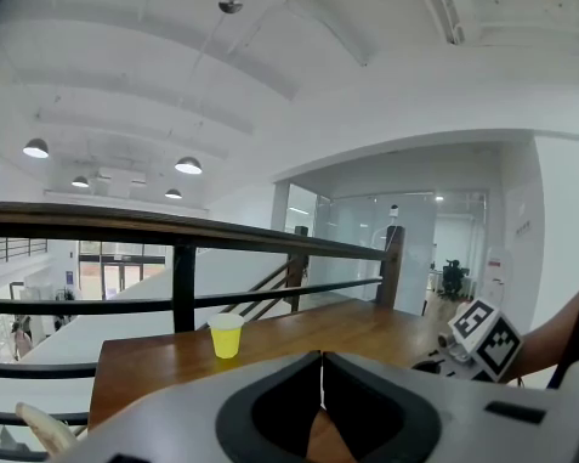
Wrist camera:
depth from camera for the spot at pixel (416, 289)
[A] 2.8 m
[B] 1.3 m
[C] 0.6 m
[D] 0.3 m
A
distance camera the spot at pixel (158, 343)
[A] 0.6 m
[B] 0.3 m
[C] 0.9 m
B
In this photo, does the spot at pixel (283, 349) lie less than 0.84 m from the point the shot was taken from?
[A] No
[B] Yes
B
The spot at pixel (452, 168) is how far from the camera?
[A] 1.2 m
[B] 2.1 m
B
The spot at pixel (283, 349) from the spot at pixel (333, 152), distance?
[A] 2.4 m
[B] 1.1 m
A
